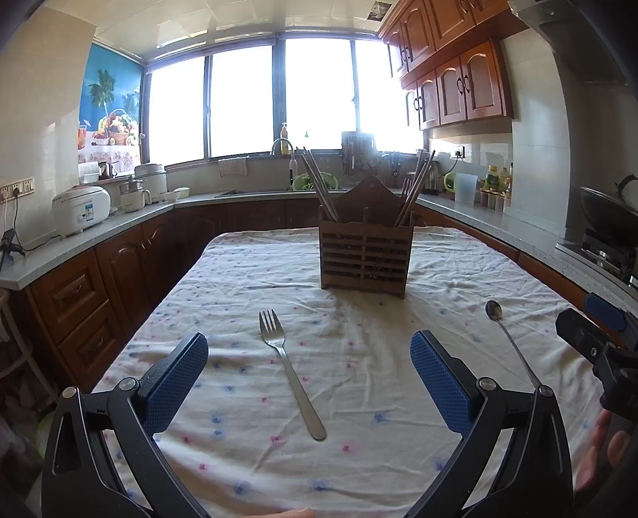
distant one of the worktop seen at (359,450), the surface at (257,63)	surface at (257,63)
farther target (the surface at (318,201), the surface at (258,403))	surface at (318,201)
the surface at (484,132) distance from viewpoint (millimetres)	1096
